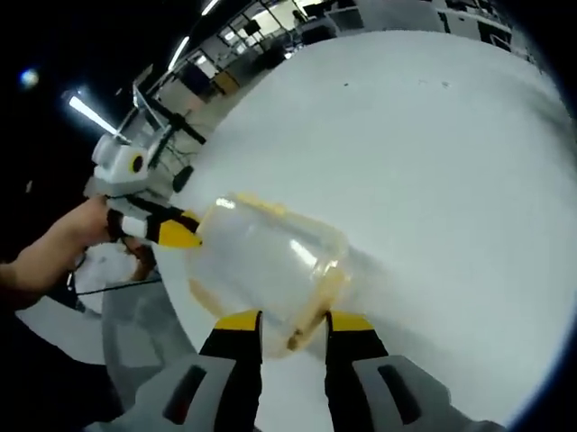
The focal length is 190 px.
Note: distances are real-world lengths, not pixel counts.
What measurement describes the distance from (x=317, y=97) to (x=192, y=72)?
564.7 cm

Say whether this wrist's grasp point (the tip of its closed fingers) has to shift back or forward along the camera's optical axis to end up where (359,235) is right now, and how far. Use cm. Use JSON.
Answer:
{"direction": "forward", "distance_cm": 6.3}

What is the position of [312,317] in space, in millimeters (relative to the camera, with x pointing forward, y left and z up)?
(119, -14, -66)

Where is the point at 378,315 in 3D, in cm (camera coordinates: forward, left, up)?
(14.7, -7.9, -8.6)

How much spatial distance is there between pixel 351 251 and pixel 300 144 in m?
0.204

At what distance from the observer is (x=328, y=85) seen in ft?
1.176

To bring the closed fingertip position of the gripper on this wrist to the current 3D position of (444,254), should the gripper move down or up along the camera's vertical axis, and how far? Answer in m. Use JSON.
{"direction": "up", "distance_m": 0.025}

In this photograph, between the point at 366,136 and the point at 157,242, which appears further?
the point at 366,136

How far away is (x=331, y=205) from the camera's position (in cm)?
22.4

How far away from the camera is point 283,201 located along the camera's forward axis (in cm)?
26.9

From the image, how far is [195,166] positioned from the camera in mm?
564

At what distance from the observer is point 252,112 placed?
50.2 cm

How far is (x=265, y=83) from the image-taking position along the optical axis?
2.042ft

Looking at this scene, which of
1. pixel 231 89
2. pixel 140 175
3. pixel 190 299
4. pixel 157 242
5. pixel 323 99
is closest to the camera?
pixel 157 242

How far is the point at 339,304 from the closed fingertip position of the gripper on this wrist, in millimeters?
62

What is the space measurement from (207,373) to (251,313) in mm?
57

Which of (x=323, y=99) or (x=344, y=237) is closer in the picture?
(x=344, y=237)

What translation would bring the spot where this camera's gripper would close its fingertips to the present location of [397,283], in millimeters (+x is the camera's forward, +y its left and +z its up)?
(22, -86, -2)

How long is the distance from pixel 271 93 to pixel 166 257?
580mm

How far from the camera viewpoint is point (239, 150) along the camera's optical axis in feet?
1.378

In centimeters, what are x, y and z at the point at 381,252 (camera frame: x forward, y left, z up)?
(17.0, -8.8, -3.0)

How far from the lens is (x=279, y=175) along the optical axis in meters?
0.298

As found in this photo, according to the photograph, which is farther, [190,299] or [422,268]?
[190,299]

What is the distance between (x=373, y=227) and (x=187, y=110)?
20.081 ft

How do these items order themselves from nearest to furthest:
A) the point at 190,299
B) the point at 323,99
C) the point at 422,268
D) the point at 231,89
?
the point at 422,268 → the point at 190,299 → the point at 323,99 → the point at 231,89

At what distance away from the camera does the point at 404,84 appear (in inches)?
9.50

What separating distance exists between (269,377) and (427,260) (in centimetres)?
21.4
